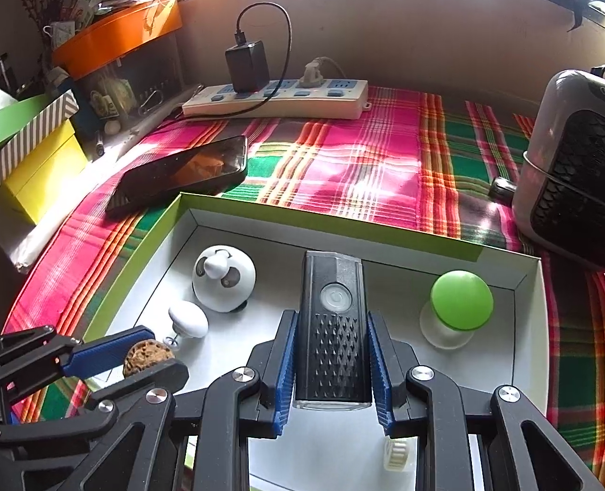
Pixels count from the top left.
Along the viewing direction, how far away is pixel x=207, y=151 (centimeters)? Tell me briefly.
It's about 28.1 centimetres away.
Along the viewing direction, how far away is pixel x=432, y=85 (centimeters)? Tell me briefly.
It's about 36.2 centimetres away.
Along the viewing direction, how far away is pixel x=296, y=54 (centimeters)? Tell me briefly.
It's about 40.9 centimetres away.
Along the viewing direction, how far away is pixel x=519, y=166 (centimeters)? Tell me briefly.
It's about 22.7 centimetres away.
